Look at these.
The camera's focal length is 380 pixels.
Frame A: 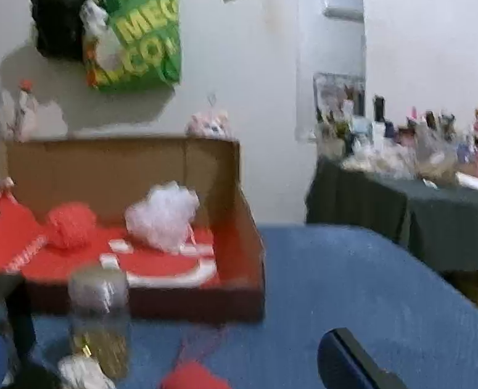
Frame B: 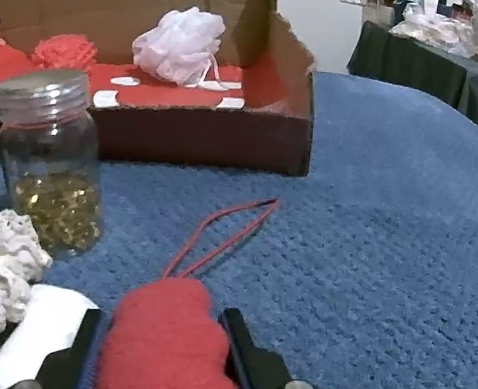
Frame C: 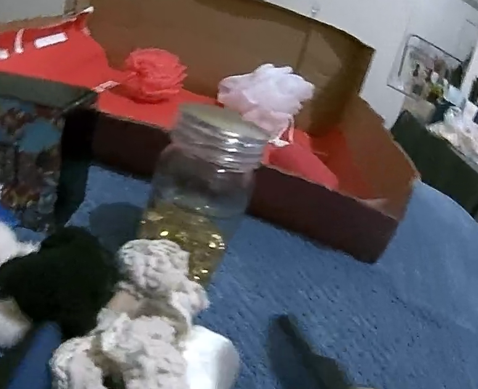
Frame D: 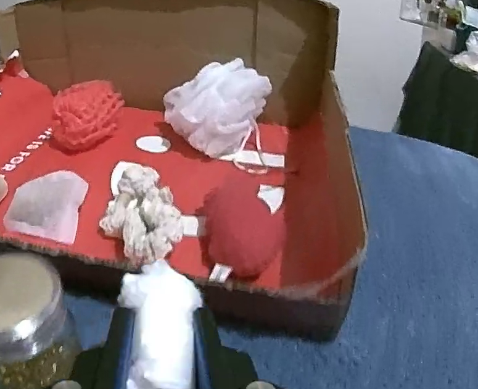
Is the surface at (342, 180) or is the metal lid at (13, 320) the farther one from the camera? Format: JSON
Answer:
{"answer": "surface at (342, 180)"}
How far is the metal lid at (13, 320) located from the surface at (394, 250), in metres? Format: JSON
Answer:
{"answer_m": 0.24}
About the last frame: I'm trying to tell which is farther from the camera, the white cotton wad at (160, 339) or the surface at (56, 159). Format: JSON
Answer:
{"answer": "surface at (56, 159)"}
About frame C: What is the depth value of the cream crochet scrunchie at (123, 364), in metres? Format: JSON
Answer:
{"answer_m": 0.09}
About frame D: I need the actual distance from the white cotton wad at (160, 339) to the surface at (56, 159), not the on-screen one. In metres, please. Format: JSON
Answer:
{"answer_m": 0.26}
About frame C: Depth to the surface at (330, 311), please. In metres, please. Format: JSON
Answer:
{"answer_m": 0.19}
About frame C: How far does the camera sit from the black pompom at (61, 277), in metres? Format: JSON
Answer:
{"answer_m": 0.10}
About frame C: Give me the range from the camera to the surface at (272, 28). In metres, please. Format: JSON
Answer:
{"answer_m": 0.42}
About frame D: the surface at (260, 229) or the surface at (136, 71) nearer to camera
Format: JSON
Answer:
{"answer": "surface at (260, 229)"}
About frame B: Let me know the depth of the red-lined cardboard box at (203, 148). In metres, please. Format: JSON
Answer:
{"answer_m": 0.22}
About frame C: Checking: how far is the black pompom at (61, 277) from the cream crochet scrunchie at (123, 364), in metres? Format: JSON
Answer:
{"answer_m": 0.03}
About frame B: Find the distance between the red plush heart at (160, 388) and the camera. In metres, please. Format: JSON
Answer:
{"answer_m": 0.08}
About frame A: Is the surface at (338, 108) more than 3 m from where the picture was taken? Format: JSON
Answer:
{"answer": false}
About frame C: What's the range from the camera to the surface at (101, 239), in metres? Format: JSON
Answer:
{"answer_m": 0.18}
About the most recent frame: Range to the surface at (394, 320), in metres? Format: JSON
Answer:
{"answer_m": 0.20}
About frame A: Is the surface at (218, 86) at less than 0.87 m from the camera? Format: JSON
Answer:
{"answer": false}
